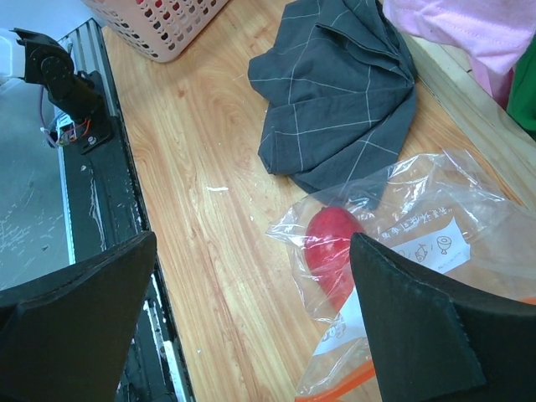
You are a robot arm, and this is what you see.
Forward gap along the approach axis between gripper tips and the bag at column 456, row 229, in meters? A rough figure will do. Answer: About 0.05 meters, forward only.
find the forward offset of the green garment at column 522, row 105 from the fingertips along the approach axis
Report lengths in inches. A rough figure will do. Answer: Roughly 6 inches ahead of the tips.
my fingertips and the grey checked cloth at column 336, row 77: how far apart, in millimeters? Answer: 327 millimeters.
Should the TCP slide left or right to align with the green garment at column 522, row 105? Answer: Hmm, right.
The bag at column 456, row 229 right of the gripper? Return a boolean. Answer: true
